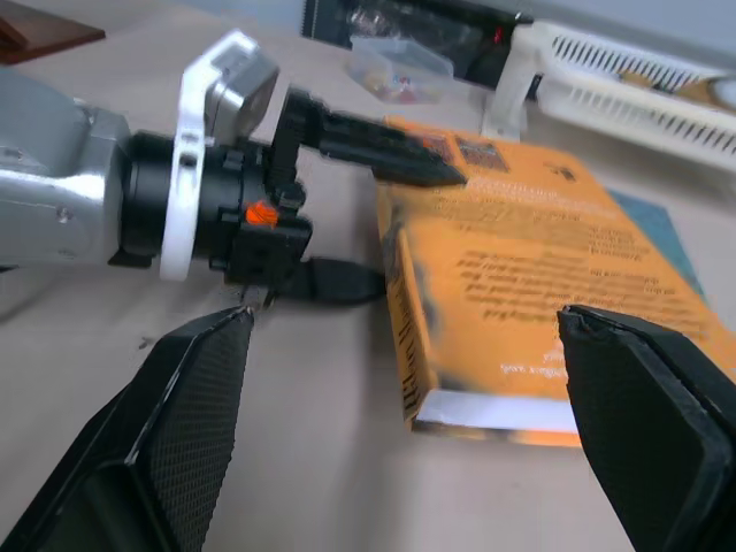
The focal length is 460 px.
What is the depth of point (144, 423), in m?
0.061
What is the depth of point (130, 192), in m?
0.167
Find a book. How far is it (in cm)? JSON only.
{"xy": [487, 255], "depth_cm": 23.4}
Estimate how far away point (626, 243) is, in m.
0.275
